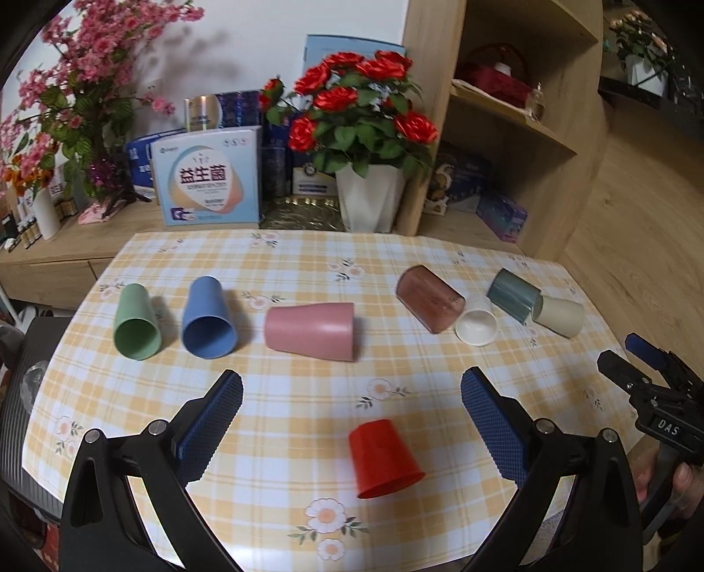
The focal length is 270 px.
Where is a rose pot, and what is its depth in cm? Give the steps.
Position in the image: (368, 198)
Endpoints: (339, 198), (401, 198)
Size in the image = 401 - 339 = 62 px
Physical size ~ 13.7 cm
Distance from the camera = focal length * physical size / size in the image = 270 * 13.7 / 62 = 59.7 cm
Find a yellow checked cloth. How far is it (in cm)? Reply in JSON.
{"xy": [286, 396], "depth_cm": 29.1}
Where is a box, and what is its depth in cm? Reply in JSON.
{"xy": [209, 178], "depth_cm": 53.0}
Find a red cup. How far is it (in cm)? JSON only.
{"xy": [383, 458], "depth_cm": 20.1}
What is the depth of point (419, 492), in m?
0.219
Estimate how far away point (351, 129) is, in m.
0.377
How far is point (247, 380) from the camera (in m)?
0.297
